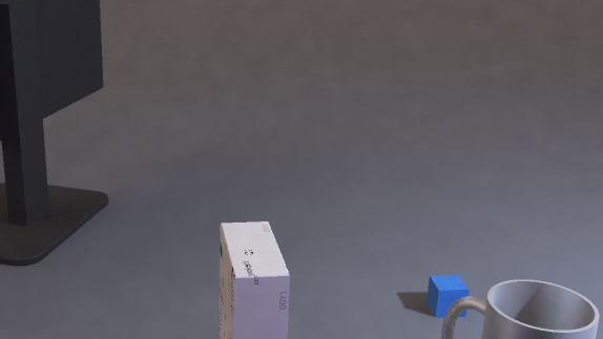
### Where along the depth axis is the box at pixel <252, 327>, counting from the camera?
approximately 505 mm

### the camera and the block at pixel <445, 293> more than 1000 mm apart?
no

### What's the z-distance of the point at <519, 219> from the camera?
approximately 1043 mm

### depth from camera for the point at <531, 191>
approximately 1145 mm

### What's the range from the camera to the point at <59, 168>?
approximately 1147 mm

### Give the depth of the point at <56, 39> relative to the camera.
approximately 994 mm

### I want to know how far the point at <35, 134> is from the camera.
approximately 917 mm

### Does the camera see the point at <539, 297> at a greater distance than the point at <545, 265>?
no

